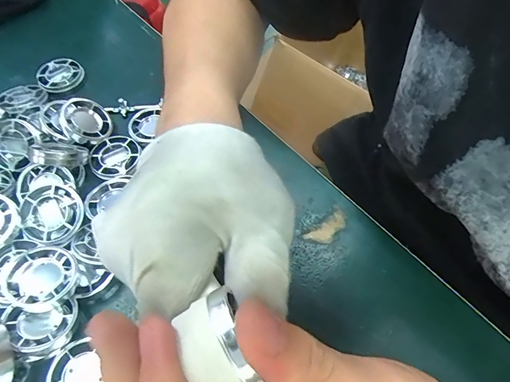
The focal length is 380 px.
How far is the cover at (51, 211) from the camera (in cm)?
24.2
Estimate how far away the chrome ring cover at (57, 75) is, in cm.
34.1
